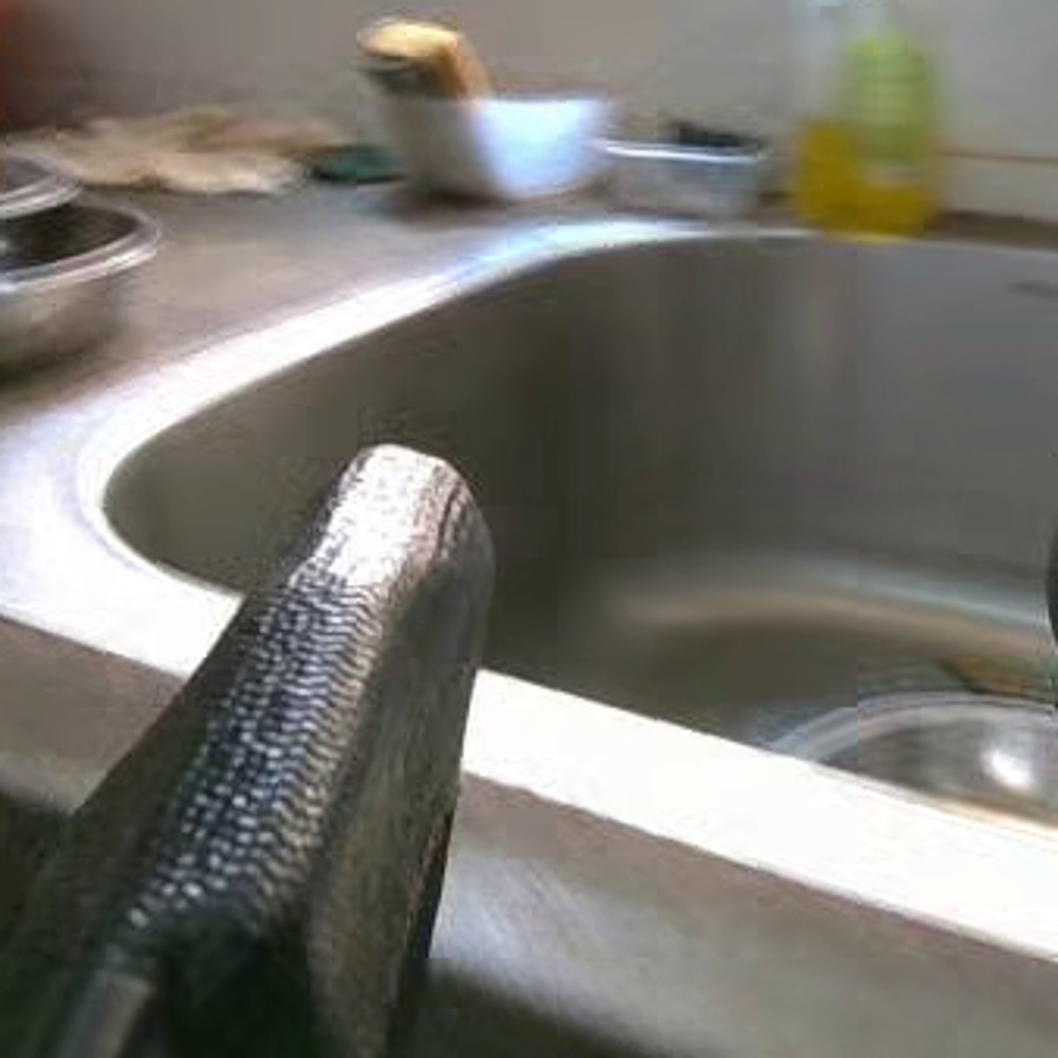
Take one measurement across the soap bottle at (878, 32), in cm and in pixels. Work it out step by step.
True size ≈ 6.5 cm
Opposite edges: (799, 32), (931, 32)
Apparent size = 931 - 799 = 132 px
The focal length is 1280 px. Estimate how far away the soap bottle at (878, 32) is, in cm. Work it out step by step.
Depth = focal length × true size / apparent size = 1280 × 6.5 / 132 = 63.0 cm
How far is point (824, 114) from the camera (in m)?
0.621
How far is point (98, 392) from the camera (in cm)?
38.4
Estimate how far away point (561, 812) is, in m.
0.204
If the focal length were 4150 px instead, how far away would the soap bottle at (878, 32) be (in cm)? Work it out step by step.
Depth = focal length × true size / apparent size = 4150 × 6.5 / 132 = 204.4 cm
